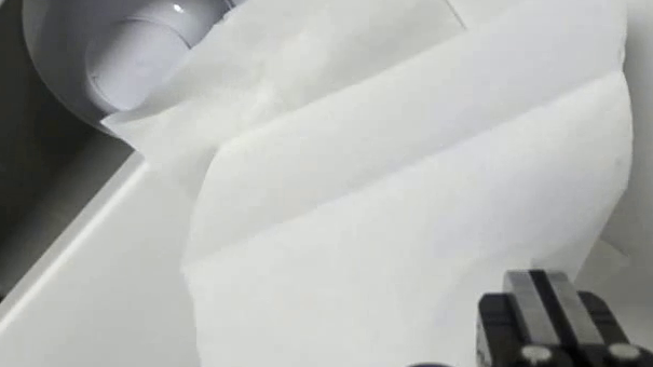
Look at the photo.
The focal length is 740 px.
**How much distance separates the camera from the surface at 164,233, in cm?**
38.7 centimetres

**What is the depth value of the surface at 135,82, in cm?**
50.1 centimetres

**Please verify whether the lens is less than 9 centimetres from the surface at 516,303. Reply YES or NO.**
NO

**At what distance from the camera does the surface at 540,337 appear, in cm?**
13.5 centimetres

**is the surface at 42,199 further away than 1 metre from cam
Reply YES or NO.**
NO

